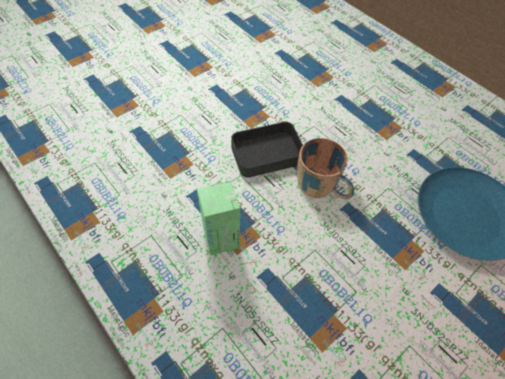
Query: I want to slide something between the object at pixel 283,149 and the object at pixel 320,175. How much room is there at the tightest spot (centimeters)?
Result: 1
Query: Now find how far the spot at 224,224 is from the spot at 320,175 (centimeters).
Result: 22
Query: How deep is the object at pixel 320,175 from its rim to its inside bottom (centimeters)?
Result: 9
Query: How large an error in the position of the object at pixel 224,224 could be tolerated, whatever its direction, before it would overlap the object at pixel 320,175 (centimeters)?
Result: 16
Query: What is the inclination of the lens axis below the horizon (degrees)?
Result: 57
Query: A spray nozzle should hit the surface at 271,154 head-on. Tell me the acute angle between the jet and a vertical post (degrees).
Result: 0
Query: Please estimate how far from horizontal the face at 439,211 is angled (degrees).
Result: 0
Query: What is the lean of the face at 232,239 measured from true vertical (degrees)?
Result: 0
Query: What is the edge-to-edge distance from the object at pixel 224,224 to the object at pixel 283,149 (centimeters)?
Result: 12
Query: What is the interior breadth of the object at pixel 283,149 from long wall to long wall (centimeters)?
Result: 10
